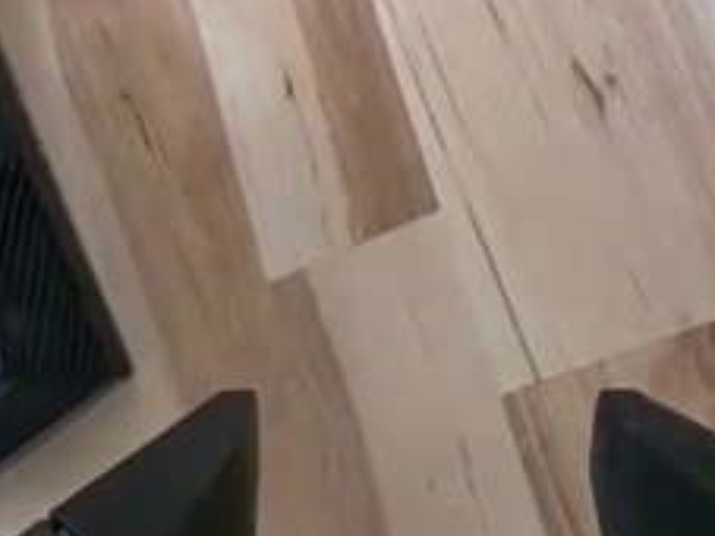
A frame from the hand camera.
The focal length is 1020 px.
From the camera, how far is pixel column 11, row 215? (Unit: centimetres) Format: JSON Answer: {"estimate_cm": 24.6}
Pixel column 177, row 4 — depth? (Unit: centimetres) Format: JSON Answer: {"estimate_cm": 25.3}
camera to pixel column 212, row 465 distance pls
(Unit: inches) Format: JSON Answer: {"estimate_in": 3.3}
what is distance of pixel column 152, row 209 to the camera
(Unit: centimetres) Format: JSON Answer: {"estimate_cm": 25.0}
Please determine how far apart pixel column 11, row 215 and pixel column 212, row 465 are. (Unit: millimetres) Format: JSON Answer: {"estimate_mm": 179}
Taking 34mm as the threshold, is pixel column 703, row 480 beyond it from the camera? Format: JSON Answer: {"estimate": true}
